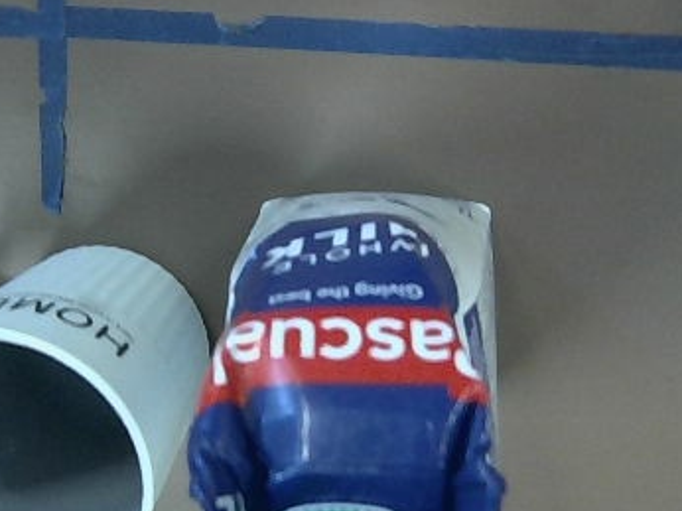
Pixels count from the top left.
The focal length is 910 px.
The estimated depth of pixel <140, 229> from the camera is 31.3 centimetres.
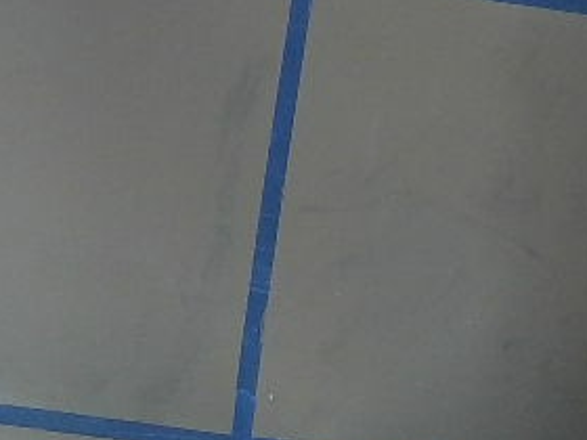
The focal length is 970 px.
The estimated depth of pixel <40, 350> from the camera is 45.6 centimetres.
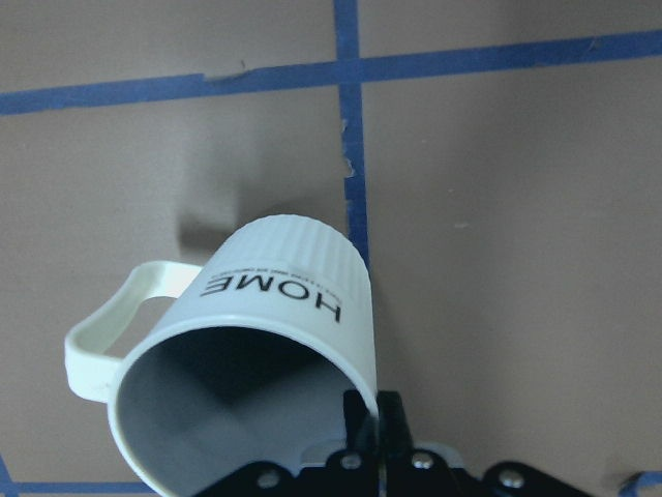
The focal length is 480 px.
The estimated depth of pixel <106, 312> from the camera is 21.1 centimetres.
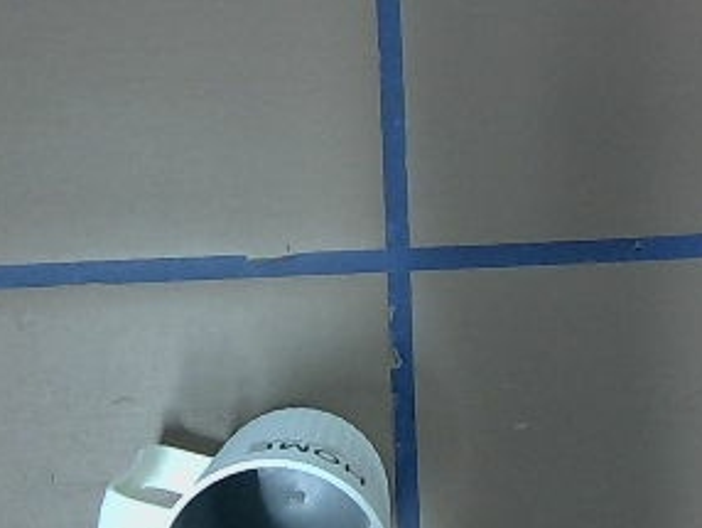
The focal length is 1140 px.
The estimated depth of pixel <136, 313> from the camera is 48.8 centimetres.
